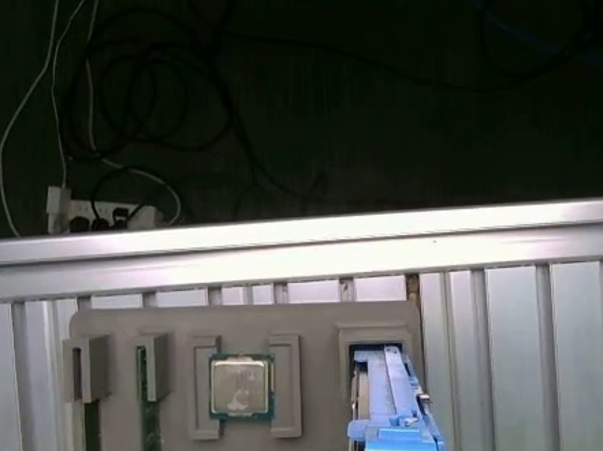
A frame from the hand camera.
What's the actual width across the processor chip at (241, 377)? 3.5 centimeters
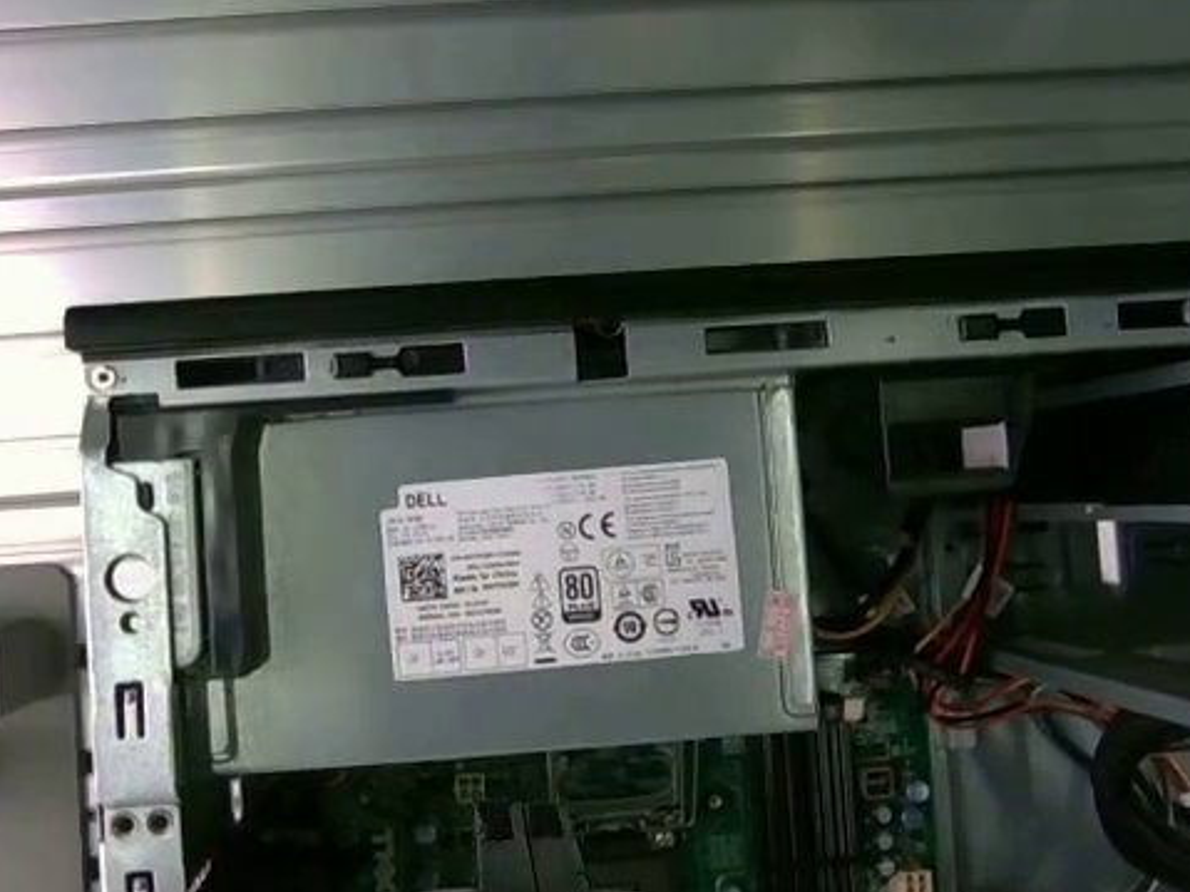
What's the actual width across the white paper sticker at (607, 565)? 4.3 centimeters
